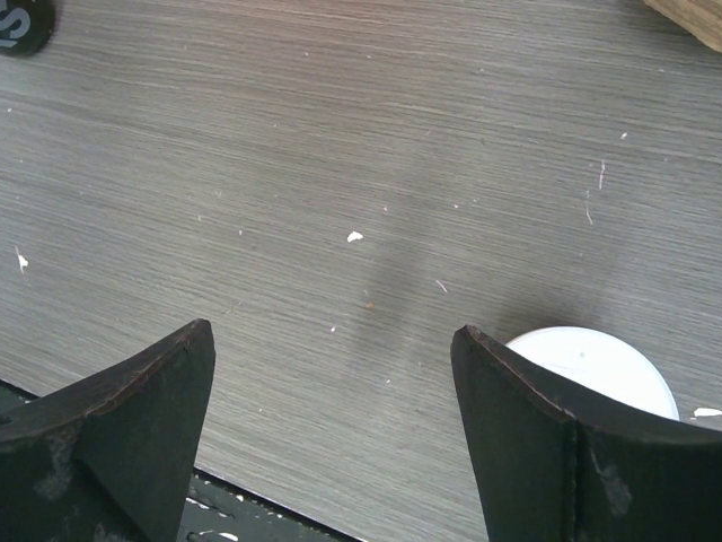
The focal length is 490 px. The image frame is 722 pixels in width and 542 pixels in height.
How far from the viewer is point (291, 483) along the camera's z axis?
1.082 feet

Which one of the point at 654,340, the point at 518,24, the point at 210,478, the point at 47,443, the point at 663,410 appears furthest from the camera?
the point at 210,478

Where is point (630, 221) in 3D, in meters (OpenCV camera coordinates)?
(0.156, -0.028, 0.289)

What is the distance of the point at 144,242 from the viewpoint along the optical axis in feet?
1.184

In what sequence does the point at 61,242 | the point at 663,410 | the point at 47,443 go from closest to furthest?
1. the point at 47,443
2. the point at 663,410
3. the point at 61,242

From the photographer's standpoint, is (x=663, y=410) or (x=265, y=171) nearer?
(x=663, y=410)

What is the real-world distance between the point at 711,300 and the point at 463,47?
209mm

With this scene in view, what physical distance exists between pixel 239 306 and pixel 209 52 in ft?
0.613

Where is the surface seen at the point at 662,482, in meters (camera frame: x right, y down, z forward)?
(0.034, 0.024, 0.055)

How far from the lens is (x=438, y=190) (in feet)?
1.029

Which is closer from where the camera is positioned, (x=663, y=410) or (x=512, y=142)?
(x=663, y=410)

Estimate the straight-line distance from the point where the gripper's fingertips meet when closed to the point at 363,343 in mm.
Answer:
175

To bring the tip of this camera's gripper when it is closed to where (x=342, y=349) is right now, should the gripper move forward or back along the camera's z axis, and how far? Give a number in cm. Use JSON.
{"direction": "forward", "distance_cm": 17.6}

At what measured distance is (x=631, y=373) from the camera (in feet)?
0.772

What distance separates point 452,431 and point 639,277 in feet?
0.470

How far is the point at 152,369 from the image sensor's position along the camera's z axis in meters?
0.102

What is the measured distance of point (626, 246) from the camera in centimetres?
28.9

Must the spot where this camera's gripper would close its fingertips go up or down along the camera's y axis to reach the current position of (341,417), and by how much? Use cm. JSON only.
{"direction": "down", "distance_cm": 7.7}

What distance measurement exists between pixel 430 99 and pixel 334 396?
0.669ft

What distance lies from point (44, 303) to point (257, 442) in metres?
0.210

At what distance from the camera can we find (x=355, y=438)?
1.053 feet

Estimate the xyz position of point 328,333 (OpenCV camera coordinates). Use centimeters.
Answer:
(-2.2, 4.2, 32.7)

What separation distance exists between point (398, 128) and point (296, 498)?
258mm

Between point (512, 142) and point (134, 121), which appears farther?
point (134, 121)

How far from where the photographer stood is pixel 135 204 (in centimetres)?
36.4

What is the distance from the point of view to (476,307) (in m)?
0.306

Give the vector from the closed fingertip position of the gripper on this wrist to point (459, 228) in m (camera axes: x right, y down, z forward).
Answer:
(0.071, -0.046, 0.161)
